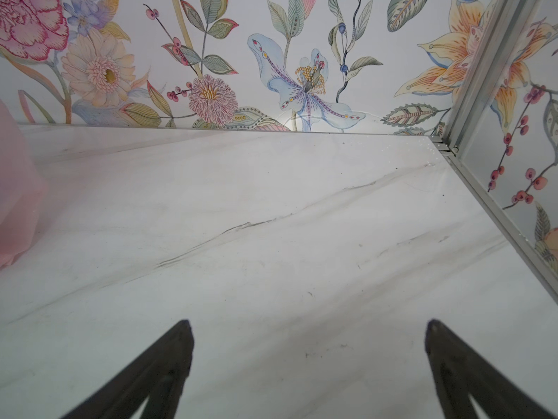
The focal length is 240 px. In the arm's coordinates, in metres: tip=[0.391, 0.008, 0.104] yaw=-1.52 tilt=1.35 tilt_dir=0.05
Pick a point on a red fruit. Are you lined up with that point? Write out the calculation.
Red fruit: pixel (539, 183)
Spot straight below the gripper: (299, 401)
Error right in the image: about 0.308 m
Error up in the image: about 0.205 m
Image right, in the arm's axes = (cos(yaw), sin(yaw)) = (cos(-1.52), sin(-1.52)) = (0.051, -0.999)
Image up, in the arm's axes = (-sin(yaw), cos(yaw)) = (0.999, 0.051)
Move = error right * image right + error up * image up = 0.308 * (0.051, -0.999) + 0.205 * (0.999, 0.051) = (0.221, -0.297) m
Target = tip + move = (0.391, 0.008) + (0.221, -0.297) = (0.612, -0.289) m
Distance to move = sqrt(0.221^2 + (-0.297)^2) = 0.370 m
Lined up (within 0.02 m)? 0.370 >= 0.02, so no
